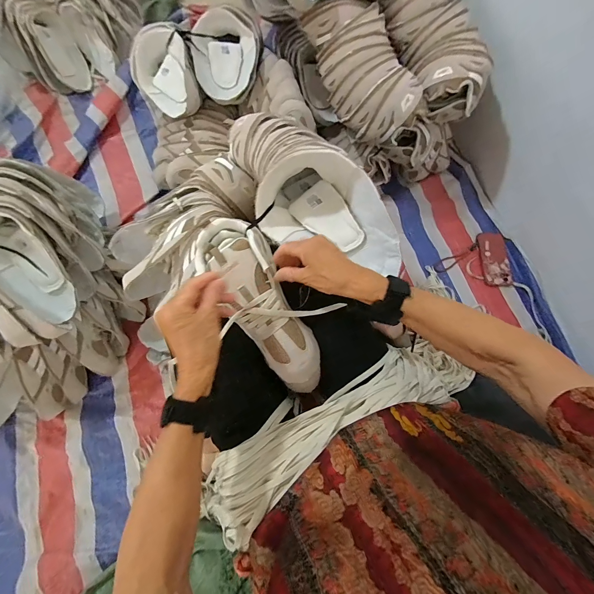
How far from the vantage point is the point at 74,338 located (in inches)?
25.43

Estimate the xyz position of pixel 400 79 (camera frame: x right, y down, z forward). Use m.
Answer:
(0.219, -0.460, 0.624)

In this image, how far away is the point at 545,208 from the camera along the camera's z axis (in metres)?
0.78

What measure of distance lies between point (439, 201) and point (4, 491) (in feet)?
4.23

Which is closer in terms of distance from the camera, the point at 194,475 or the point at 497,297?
the point at 194,475

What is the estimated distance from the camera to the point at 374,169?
834 millimetres

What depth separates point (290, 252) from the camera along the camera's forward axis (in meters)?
0.37

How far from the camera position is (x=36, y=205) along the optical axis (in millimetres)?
572

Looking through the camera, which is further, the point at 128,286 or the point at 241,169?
the point at 241,169

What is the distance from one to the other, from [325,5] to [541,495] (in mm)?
927

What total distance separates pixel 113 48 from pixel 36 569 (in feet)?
4.58

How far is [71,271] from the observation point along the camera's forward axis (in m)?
0.64

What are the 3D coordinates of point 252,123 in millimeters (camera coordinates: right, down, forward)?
(-86, -333, 568)

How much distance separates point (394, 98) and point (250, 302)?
55.3 centimetres

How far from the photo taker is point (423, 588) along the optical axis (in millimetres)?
179

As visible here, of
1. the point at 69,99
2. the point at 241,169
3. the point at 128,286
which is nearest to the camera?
the point at 128,286

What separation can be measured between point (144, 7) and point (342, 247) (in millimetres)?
1251

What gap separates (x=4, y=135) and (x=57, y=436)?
2.978 ft

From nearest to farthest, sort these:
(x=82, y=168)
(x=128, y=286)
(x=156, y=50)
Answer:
(x=128, y=286) → (x=156, y=50) → (x=82, y=168)

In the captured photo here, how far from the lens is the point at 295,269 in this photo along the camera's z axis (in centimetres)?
38.4

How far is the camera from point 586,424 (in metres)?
0.22

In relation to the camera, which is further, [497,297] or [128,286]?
[497,297]

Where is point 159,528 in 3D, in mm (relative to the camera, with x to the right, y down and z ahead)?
(-119, 201, 256)
